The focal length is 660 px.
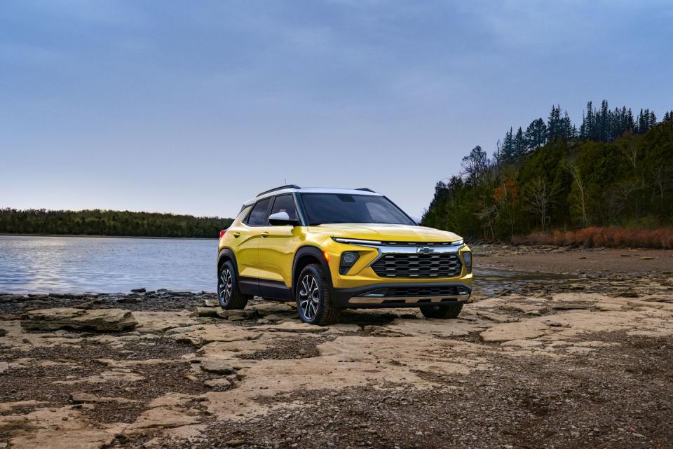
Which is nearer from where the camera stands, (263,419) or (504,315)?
(263,419)

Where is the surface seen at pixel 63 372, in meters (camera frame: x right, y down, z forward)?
(-2.42, 1.32, 5.88)

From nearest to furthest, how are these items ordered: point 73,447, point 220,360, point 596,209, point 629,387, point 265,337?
point 73,447
point 629,387
point 220,360
point 265,337
point 596,209

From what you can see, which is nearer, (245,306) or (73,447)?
(73,447)

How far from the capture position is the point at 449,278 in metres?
9.12

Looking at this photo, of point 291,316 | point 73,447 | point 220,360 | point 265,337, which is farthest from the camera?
point 291,316

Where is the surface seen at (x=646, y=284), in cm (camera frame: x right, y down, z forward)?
(913, 176, 1956)

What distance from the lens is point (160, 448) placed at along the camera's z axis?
3.73m

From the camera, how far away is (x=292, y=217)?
997 cm

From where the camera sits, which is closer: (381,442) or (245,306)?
(381,442)

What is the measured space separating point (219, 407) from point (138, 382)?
1195mm

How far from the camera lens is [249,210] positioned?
11.6 meters

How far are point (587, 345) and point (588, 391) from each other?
245cm

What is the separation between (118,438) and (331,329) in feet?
15.7

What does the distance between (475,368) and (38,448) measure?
374 centimetres

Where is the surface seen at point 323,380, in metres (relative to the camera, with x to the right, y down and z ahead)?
(-0.11, 1.28, 5.42)

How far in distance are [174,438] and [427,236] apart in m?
5.70

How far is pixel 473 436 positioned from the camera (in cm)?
397

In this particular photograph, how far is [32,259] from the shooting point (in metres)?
43.7

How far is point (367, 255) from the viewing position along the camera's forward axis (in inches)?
340

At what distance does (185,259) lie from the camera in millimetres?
52406

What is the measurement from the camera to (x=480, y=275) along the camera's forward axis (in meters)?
29.0

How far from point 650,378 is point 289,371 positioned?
3.13 meters
